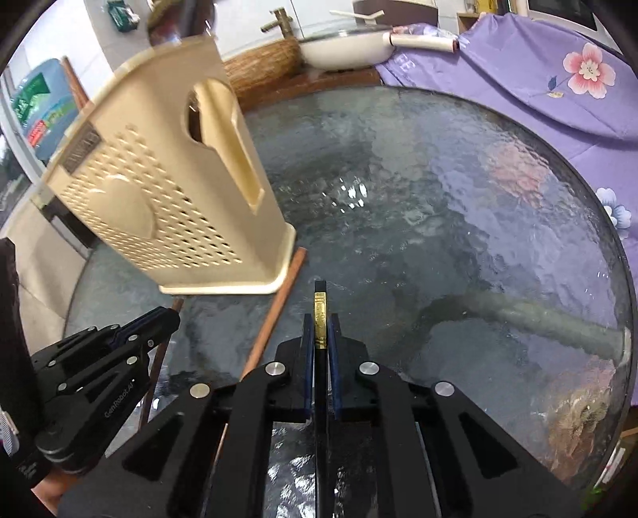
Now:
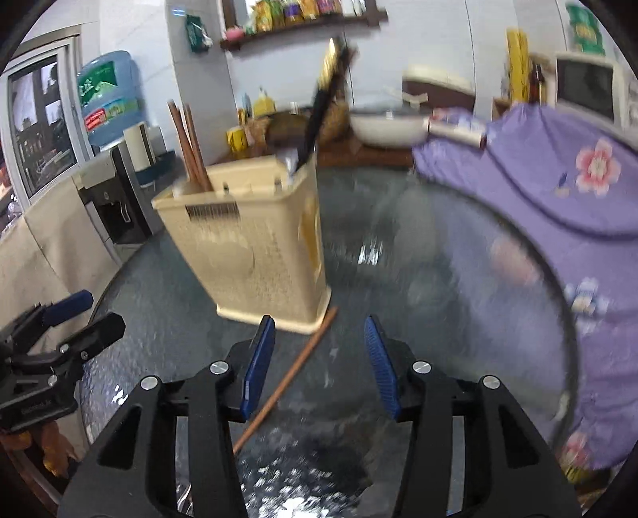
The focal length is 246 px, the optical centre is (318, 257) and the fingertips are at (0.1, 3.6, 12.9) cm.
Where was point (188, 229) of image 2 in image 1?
[74, 190]
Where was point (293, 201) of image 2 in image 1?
[156, 75]
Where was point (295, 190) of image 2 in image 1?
[157, 55]
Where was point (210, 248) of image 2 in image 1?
[101, 202]
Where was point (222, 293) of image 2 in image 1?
[153, 266]
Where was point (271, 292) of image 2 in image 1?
[196, 243]
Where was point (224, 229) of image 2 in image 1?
[100, 169]
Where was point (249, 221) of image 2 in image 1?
[112, 137]
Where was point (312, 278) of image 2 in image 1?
[248, 209]
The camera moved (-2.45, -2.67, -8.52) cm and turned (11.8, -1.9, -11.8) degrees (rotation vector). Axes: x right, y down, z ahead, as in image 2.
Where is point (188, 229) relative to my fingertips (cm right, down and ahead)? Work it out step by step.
Same point in image 1: (74, 190)
Lens distortion: too large to triangulate
Estimated depth ~ 18.8 cm
Right of the camera ~ -11.1 cm
Down from the camera ~ -2.4 cm
Offset = (right, down, depth) - fingertips = (-11.1, -2.4, 18.8) - (0.1, 3.6, 12.9) = (-11.2, -6.0, 5.9) cm
If I closed now, would that point be between the fingertips? no
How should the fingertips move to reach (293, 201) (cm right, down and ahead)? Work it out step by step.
Same point in image 1: (156, 75)
Lens distortion: too large to triangulate
Estimated depth ~ 15.6 cm
Right of the camera = (x - centre x) * depth / focal length = (293 - 318) * 15.6 / 246 = -1.6 cm
Down from the camera = (y - centre y) * depth / focal length = (201 - 257) * 15.6 / 246 = -3.6 cm
Offset = (right, down, depth) - fingertips = (-1.6, -3.6, 15.6) - (0.1, 3.6, 12.9) = (-1.7, -7.2, 2.7) cm
If I closed now, would that point be between the fingertips? no
